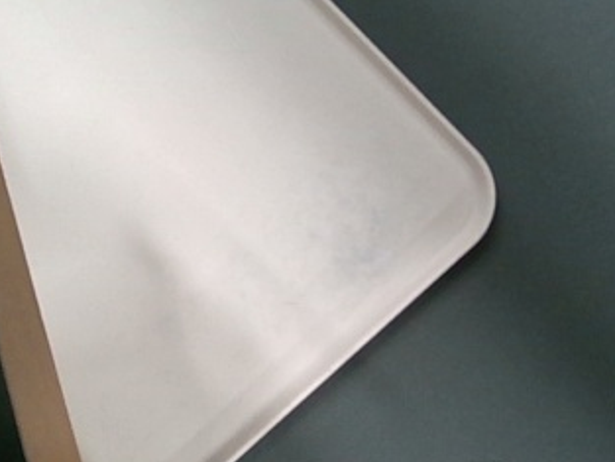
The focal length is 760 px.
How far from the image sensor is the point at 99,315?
1.360 ft

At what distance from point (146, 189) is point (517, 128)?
20.5 cm

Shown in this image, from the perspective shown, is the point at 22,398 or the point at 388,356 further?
the point at 388,356

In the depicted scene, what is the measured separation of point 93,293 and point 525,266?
0.767ft

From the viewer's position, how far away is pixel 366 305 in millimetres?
405

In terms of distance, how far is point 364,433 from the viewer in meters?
0.401

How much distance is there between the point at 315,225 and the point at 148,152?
0.335ft

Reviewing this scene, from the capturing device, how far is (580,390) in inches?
15.53

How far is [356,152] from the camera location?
0.412m

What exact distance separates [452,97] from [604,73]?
0.265 ft

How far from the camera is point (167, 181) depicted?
0.418 meters

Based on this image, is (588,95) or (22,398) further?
(588,95)

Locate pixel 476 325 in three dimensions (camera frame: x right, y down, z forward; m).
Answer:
(0.088, 0.049, 0.401)

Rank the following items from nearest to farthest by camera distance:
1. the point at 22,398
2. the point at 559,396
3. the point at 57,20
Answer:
the point at 22,398
the point at 559,396
the point at 57,20

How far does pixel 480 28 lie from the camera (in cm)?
41.4

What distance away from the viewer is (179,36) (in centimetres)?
42.5

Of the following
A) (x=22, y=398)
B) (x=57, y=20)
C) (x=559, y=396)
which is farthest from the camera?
(x=57, y=20)

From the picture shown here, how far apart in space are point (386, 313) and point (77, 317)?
16.9cm

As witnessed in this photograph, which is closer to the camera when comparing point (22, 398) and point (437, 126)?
point (22, 398)

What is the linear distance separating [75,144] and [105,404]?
0.477 ft

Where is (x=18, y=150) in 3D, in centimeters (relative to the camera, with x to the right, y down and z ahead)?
(-16.5, -4.6, 42.6)

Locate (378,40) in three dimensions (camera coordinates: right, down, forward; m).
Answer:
(0.039, -0.105, 0.418)

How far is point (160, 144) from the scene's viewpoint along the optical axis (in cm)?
42.0
